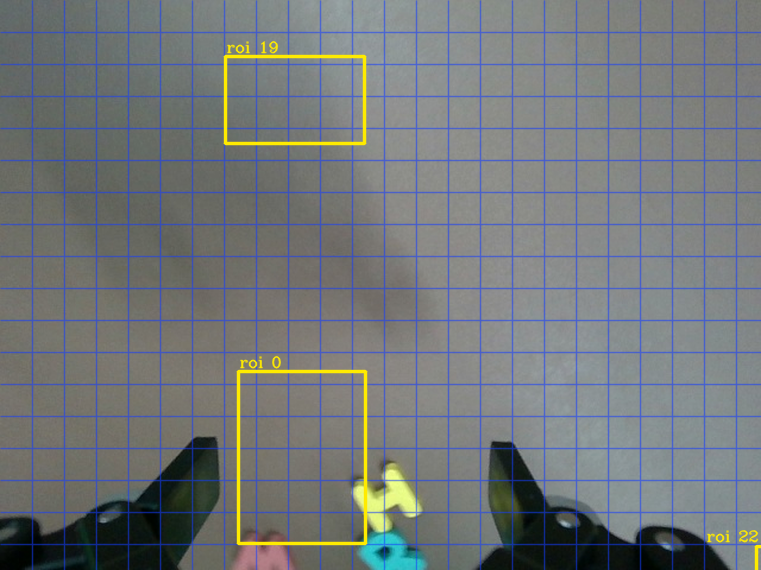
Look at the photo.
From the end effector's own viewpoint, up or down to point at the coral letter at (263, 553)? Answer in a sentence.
To aim directly at the coral letter at (263, 553), the end effector must shift, in its own camera frame, down.
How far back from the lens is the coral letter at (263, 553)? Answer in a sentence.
Seen from the camera, the coral letter at (263, 553) lies at a depth of 27.3 centimetres.
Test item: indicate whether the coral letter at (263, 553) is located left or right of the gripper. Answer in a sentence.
Measured against the claw, the coral letter at (263, 553) lies left.
